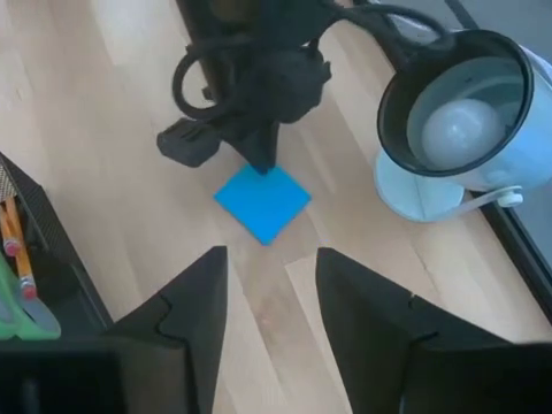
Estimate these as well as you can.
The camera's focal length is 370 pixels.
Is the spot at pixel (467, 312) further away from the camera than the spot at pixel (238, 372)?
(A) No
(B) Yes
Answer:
(B) Yes
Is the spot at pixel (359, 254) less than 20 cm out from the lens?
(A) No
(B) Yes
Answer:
(A) No
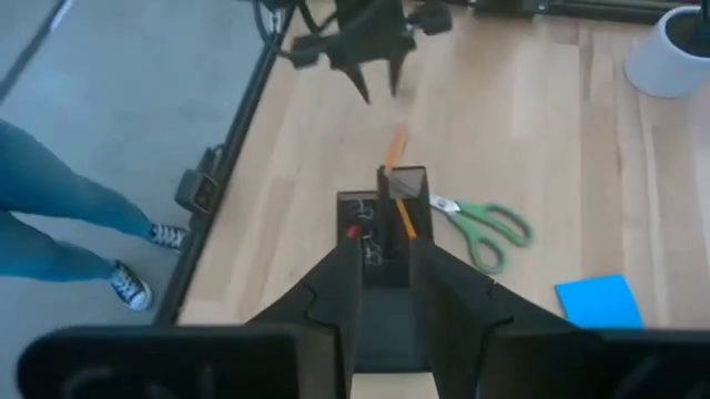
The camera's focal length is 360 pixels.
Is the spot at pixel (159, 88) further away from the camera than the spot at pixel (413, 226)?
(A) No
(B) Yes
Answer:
(B) Yes
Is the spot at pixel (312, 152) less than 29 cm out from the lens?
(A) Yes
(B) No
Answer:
(B) No
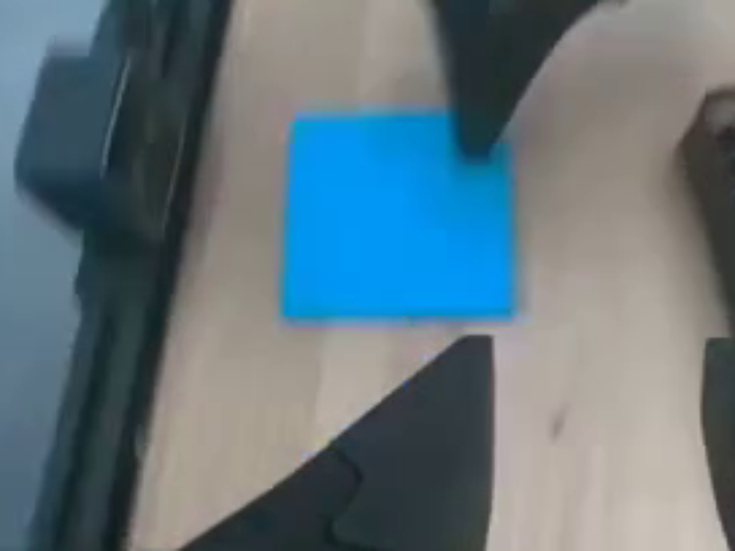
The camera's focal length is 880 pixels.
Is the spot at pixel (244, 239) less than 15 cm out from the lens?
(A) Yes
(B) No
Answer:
(B) No
